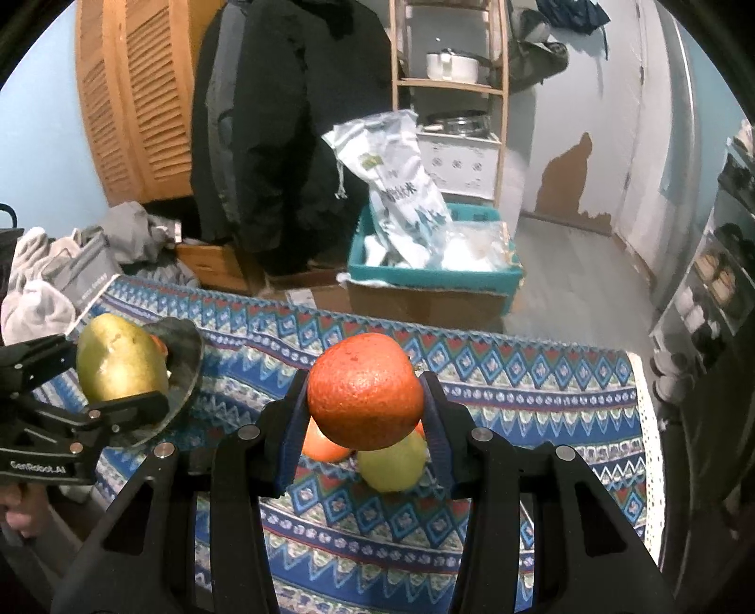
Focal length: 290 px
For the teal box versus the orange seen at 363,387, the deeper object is the teal box.
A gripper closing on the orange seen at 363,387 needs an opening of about 1.5 inches.
